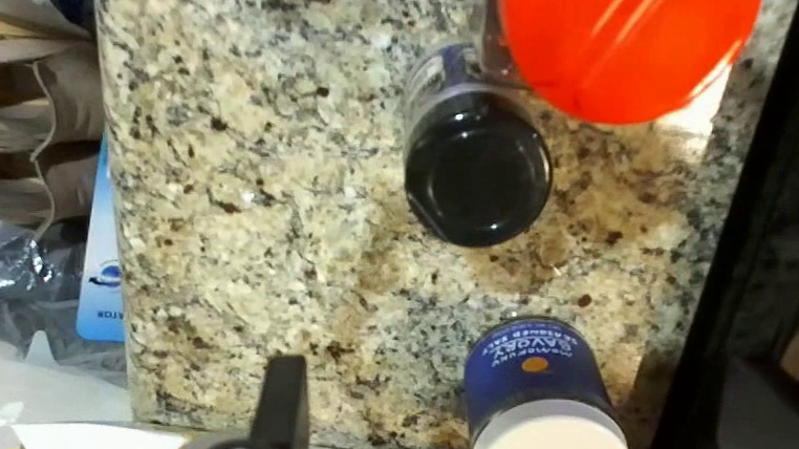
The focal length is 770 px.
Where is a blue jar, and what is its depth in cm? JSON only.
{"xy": [539, 406], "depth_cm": 31.3}
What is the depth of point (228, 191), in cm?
35.0
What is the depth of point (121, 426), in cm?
39.8
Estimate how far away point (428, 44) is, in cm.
31.5
